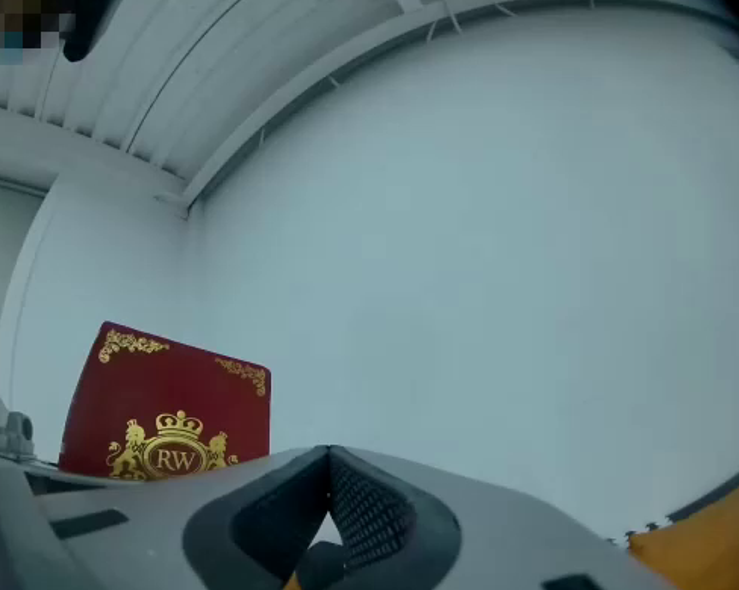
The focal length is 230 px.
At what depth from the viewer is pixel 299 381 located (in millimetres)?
673

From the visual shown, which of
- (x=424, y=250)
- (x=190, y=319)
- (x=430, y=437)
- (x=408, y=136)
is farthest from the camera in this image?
(x=190, y=319)

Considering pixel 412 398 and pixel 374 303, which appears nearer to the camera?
pixel 412 398

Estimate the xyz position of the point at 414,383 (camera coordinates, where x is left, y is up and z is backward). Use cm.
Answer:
(-11.5, -21.6, -54.0)

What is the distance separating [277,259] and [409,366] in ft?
2.118

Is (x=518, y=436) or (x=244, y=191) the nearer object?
(x=518, y=436)

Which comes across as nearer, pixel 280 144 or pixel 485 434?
pixel 485 434

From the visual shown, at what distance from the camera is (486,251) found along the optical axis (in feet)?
1.828

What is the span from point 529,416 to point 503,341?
176 mm

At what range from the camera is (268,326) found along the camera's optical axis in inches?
31.03

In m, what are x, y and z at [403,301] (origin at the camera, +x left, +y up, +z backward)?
(-0.091, -0.017, -0.615)

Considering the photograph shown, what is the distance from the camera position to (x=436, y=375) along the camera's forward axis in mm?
525

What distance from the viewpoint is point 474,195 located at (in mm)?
609

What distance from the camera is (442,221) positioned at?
629 millimetres

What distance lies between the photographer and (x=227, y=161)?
4.125 ft

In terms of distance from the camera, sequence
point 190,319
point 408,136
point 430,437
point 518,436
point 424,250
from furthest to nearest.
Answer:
point 190,319 → point 408,136 → point 424,250 → point 430,437 → point 518,436

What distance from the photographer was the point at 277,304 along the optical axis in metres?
0.799

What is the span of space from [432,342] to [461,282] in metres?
0.166

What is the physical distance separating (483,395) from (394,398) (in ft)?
0.707

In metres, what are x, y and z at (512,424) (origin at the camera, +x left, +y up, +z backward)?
(-0.323, -0.268, -0.419)

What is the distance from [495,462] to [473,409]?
134 millimetres

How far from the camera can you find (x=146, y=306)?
0.917 metres

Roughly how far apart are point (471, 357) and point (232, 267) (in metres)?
1.062
